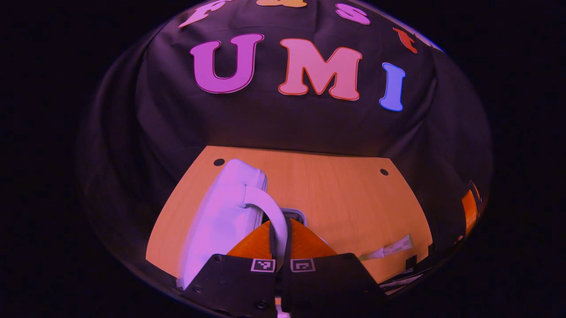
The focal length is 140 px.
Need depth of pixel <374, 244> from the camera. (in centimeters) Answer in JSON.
{"answer_cm": 24.6}
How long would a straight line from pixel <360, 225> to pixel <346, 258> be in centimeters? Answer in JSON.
{"answer_cm": 31.8}
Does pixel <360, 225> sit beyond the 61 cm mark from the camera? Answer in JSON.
{"answer": false}
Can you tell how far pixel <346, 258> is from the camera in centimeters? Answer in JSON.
{"answer_cm": 6.2}
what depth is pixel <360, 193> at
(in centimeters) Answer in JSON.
{"answer_cm": 38.9}
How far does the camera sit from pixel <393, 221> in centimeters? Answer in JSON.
{"answer_cm": 29.2}
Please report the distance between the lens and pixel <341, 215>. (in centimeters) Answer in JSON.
{"answer_cm": 33.1}
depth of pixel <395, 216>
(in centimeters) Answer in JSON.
{"answer_cm": 30.7}
